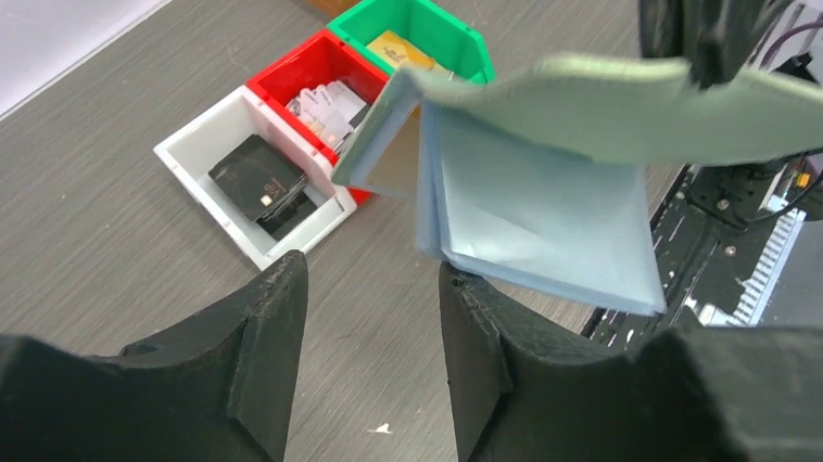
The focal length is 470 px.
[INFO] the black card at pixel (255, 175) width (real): 3.1 inches
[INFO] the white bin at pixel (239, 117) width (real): 4.6 inches
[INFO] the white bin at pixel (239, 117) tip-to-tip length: 7.3 inches
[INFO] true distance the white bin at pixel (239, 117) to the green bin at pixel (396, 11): 9.8 inches
